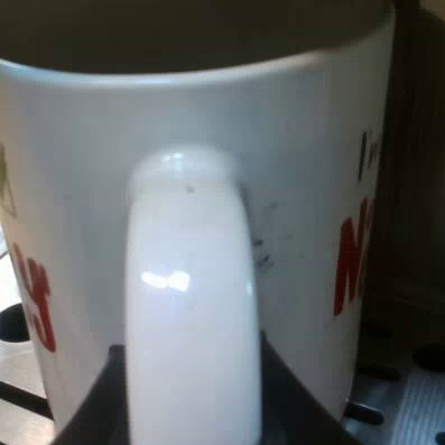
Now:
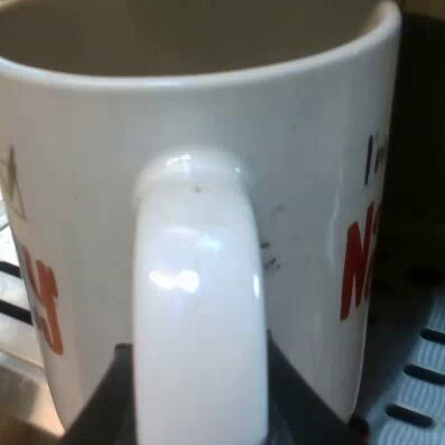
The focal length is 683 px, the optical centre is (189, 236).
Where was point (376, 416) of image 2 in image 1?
out of view
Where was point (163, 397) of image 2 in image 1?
moved
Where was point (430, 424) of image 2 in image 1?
out of view
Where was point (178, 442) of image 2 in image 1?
moved
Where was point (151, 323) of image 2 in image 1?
moved
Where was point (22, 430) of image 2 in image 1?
out of view
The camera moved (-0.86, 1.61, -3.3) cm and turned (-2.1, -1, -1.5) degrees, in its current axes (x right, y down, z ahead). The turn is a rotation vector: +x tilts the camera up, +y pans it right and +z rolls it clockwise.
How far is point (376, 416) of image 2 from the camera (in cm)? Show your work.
Match in image 1: out of view, so can't triangulate
Depth by eye ≈ 17.3 cm
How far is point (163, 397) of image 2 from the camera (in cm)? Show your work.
Match in image 1: it moved, so can't triangulate
Depth by eye ≈ 8.0 cm
